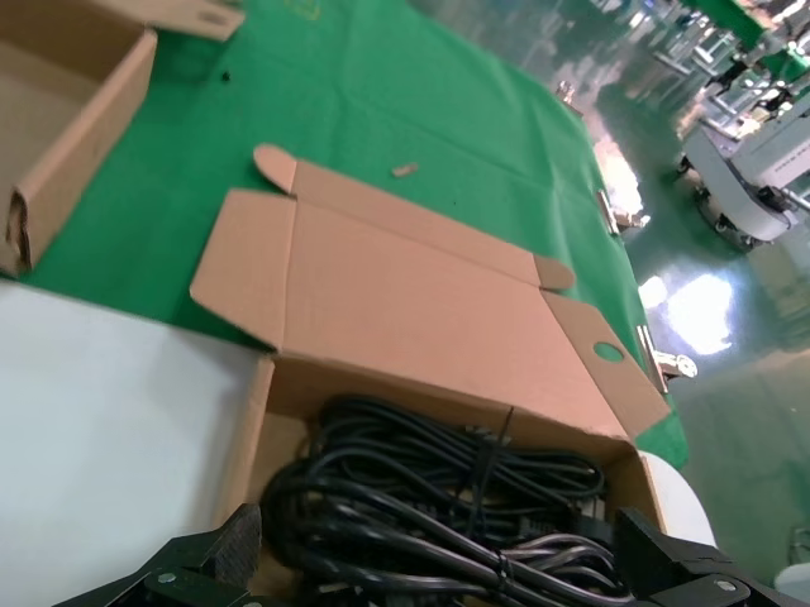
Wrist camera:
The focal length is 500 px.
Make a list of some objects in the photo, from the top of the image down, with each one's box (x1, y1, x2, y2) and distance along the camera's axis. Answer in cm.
- open cardboard box: [0, 0, 157, 274], 34.0 cm
- green tablecloth: [24, 0, 645, 359], 51.8 cm
- metal clamp: [556, 80, 583, 118], 78.5 cm
- open cardboard box: [191, 147, 668, 525], 31.3 cm
- metal clamp: [637, 325, 697, 395], 49.4 cm
- black cable bundle: [262, 397, 632, 607], 23.1 cm

